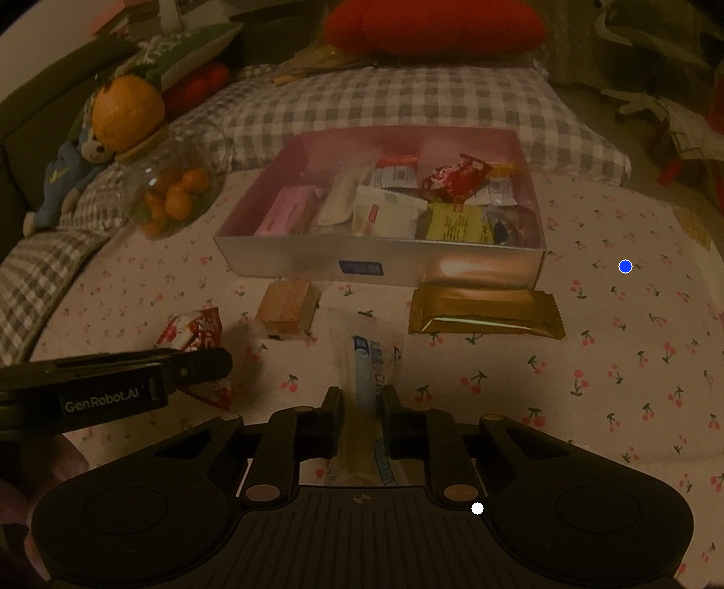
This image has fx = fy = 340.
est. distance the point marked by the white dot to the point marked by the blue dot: 11 inches
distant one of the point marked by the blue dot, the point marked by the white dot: the point marked by the blue dot
